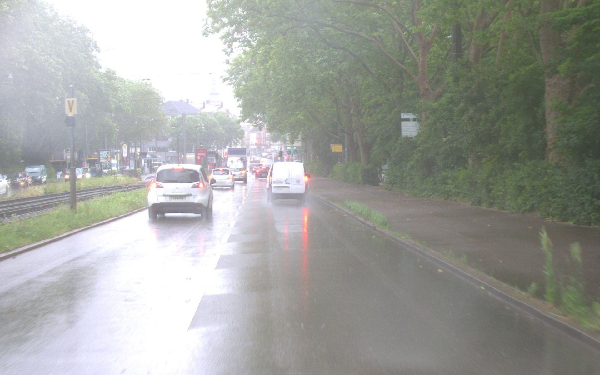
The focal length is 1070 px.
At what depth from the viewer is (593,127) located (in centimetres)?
2381

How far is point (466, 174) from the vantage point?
3868 cm

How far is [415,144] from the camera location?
156 feet

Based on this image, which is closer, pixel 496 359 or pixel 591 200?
pixel 496 359

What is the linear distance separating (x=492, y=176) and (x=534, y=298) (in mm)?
21626

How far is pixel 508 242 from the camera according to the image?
19816mm

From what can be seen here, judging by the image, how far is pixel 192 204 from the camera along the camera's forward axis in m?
30.8

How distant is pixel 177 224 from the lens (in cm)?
3089

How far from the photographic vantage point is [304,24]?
53910 mm

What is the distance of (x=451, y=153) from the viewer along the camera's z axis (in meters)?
41.3

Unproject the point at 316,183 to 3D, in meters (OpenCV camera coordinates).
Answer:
(0.77, -0.01, 44.72)

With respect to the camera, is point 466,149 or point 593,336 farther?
point 466,149

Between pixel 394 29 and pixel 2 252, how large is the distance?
42.4 meters

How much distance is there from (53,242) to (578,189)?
38.2ft

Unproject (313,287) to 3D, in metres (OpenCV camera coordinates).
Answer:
(0.20, 1.33, 13.85)

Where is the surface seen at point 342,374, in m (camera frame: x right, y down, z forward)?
(0.33, 1.41, 7.98)

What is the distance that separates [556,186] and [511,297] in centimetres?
1423

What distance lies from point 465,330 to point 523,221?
51.7 feet

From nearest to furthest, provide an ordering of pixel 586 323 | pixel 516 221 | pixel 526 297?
1. pixel 586 323
2. pixel 526 297
3. pixel 516 221

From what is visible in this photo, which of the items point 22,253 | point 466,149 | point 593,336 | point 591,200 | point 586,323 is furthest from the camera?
point 466,149

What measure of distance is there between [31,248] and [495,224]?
1106 centimetres

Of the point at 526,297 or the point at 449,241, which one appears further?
the point at 449,241

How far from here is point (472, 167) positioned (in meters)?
39.2
